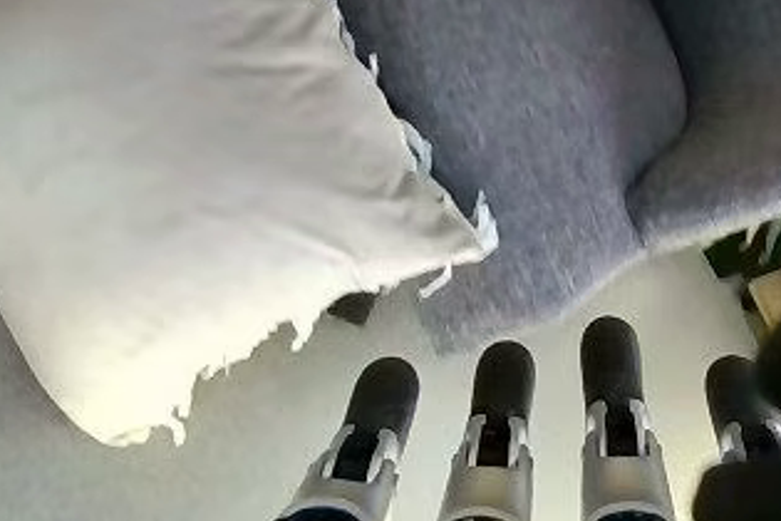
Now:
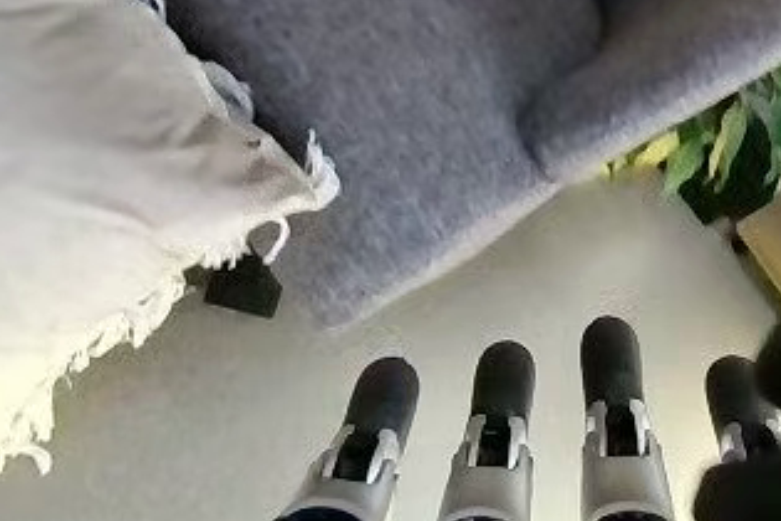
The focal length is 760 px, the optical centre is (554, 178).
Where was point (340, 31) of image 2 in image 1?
[509, 108]
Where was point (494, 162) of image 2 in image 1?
[609, 231]
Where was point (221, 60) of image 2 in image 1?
[412, 121]
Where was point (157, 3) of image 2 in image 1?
[372, 67]
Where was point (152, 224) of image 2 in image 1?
[357, 259]
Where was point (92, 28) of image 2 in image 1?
[333, 89]
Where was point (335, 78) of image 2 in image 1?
[505, 148]
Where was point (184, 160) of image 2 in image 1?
[393, 210]
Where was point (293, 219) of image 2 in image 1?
[458, 267]
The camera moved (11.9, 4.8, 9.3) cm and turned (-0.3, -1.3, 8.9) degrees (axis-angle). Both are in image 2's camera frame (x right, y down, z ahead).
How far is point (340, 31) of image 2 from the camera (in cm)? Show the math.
Same point in image 1: (509, 108)
Lens distortion: small
Corrected for the turn = (509, 108) rotated by (0.3, 1.3, -8.9) degrees = (516, 111)
Parallax in x = 516 − 340 = 176 px
Pixels from centre = 516 − 554 = -38 px
Depth = (focal length × move right − pixels from centre × move ahead) / parallax = (760 × 11.9 − (-38) × 9.3) / 176 = (9044 − (-353.4)) / 176 = 9397.4 / 176 = 53.4 cm
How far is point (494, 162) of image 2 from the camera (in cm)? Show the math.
Same point in image 1: (609, 231)
Lens distortion: small
Corrected for the turn = (609, 231) rotated by (0.3, 1.3, -8.9) degrees = (634, 217)
Parallax in x = 634 − 494 = 140 px
Pixels from centre = 634 − 554 = 80 px
Depth = (focal length × move right − pixels from centre × move ahead) / parallax = (760 × 11.9 − 80 × 9.3) / 140 = (9044 − 744) / 140 = 8300 / 140 = 59.3 cm
